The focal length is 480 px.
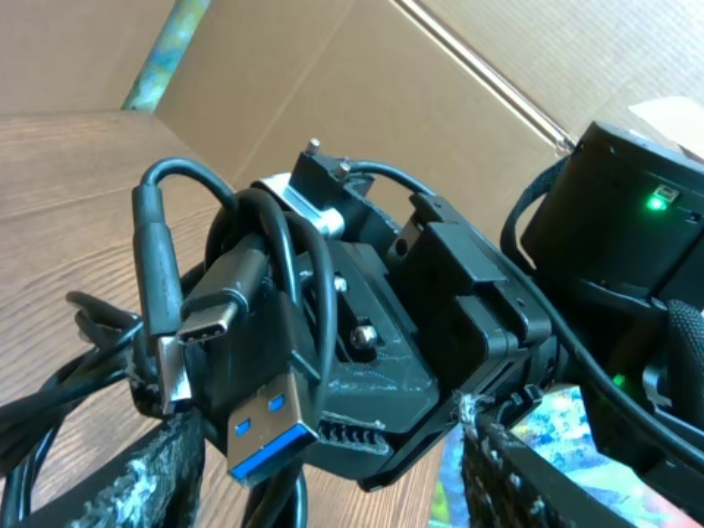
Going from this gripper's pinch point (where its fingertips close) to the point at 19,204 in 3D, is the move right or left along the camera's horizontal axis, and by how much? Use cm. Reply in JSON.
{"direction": "left", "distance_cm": 39.8}

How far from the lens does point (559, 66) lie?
2.235ft

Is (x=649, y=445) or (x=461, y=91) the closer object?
(x=649, y=445)

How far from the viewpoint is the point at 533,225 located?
0.21 metres

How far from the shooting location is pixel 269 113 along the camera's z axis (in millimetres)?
834

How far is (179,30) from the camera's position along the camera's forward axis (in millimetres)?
819

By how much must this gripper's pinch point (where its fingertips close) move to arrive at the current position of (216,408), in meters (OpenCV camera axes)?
(-0.026, -0.003, 0.006)

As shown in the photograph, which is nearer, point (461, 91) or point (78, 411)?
point (78, 411)

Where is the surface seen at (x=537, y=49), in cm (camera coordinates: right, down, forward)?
(26.4, -30.7, 68.2)

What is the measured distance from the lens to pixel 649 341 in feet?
0.65

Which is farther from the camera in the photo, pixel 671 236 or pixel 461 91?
pixel 461 91

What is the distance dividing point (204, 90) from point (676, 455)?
88.2cm

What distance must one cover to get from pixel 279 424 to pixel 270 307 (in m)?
0.03

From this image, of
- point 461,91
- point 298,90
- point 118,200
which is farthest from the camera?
point 298,90

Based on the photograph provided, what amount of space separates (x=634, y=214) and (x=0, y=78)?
738mm

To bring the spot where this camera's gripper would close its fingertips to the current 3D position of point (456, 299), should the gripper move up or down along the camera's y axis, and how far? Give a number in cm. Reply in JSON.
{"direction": "up", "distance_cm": 2.4}

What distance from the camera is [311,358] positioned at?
0.10 metres

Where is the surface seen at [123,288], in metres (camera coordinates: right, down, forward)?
(-0.278, 0.029, 0.572)

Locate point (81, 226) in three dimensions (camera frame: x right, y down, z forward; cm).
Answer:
(-34.6, -4.8, 59.9)

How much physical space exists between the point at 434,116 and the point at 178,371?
2.367 feet

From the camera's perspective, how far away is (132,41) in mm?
754

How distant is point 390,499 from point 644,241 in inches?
20.92

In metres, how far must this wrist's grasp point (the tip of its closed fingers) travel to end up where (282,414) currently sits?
0.01

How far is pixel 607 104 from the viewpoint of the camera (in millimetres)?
680

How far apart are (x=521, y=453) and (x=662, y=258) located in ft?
0.48

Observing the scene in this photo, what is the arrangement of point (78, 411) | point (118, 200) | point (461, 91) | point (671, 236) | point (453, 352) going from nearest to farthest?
point (453, 352)
point (671, 236)
point (78, 411)
point (118, 200)
point (461, 91)

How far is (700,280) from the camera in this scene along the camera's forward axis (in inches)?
7.51
